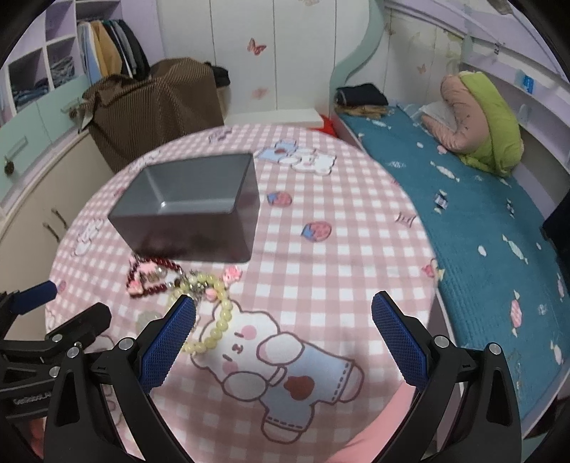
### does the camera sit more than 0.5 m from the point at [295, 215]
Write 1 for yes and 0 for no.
0

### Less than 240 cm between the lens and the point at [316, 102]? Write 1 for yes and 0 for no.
1

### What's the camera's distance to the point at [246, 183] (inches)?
7.7 in

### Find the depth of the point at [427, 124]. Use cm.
105.9 cm

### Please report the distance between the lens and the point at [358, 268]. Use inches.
7.9 in

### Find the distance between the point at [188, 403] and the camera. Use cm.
12.6 cm

